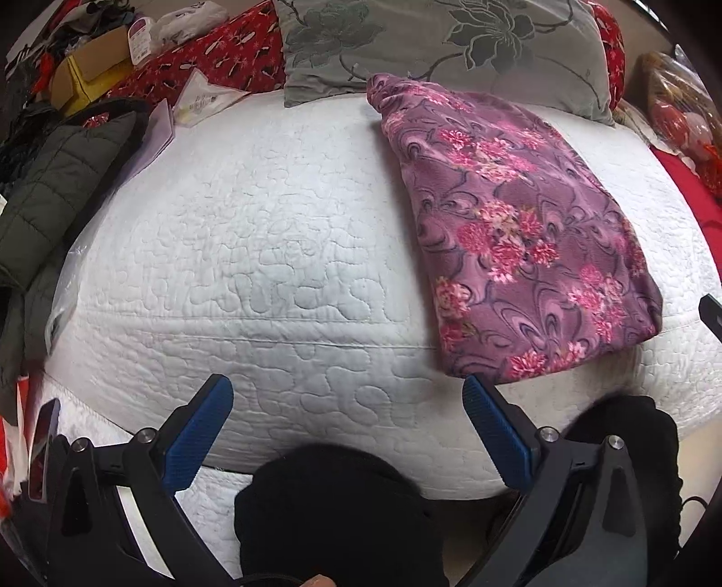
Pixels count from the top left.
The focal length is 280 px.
Q: Point (577, 336) is it farther from camera than point (236, 462)?
A: no
Q: Judging by depth only, is point (369, 175) nearer to the viewer than point (186, 276)?
A: no
Q: Distance from point (577, 336) to point (532, 300), in cm? Round it.
A: They're about 4 centimeters apart.
